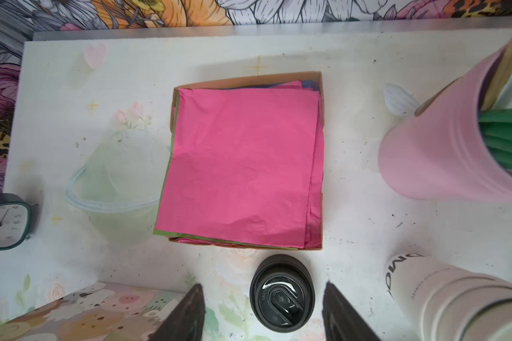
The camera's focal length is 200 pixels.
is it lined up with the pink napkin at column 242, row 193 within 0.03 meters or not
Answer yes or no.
No.

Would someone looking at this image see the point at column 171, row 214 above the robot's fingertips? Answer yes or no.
Yes.

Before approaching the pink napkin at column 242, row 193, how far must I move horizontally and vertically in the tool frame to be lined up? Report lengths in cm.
3.1 centimeters left; 5.0 centimeters down.

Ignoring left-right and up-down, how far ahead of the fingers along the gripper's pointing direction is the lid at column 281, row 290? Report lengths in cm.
11.0 centimeters.

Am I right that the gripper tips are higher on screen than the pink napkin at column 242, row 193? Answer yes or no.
No.

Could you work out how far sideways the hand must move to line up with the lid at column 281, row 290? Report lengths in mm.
22 millimeters right.

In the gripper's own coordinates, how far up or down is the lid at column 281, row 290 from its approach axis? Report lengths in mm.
151 millimeters down.

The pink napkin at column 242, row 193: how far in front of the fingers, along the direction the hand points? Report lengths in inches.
6.9 inches.

